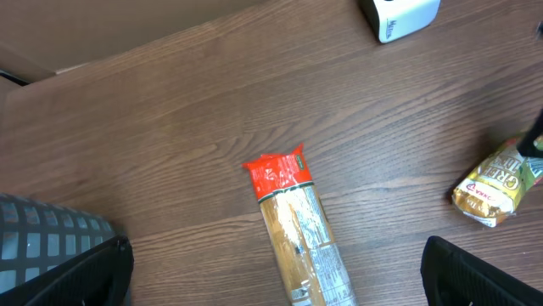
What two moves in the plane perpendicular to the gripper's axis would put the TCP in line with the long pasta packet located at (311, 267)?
right by 4.8cm; down by 19.9cm

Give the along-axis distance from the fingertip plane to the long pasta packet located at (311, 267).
17.0cm

